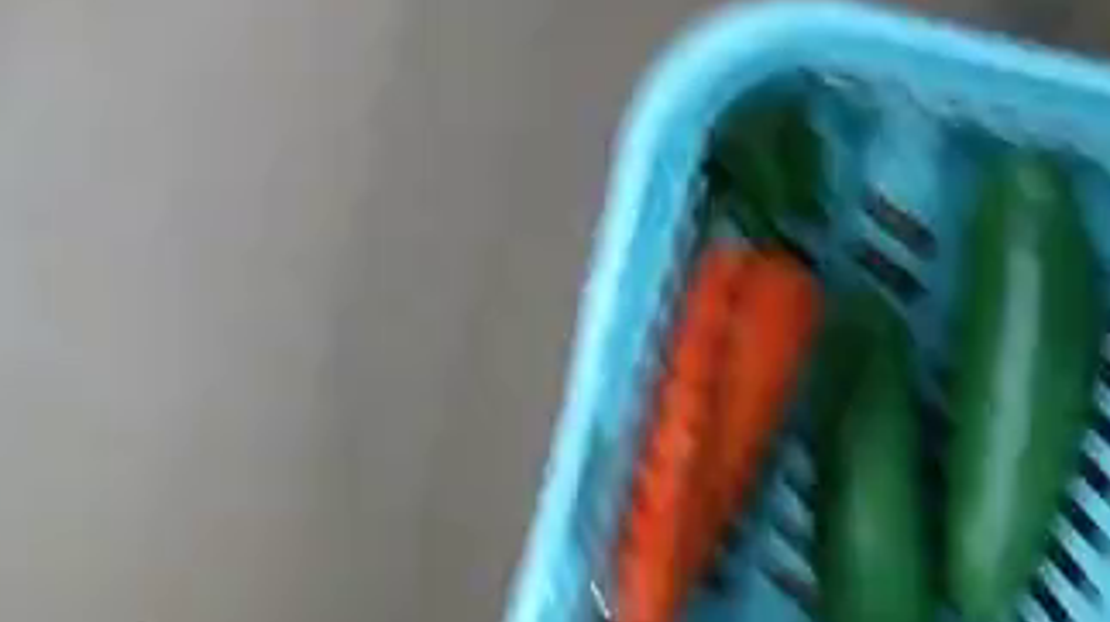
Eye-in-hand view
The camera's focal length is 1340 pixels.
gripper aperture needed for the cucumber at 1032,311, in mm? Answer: 45 millimeters or so.
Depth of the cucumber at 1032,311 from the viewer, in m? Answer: 0.45 meters, roughly.
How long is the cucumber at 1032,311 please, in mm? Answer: Roughly 160 millimeters.
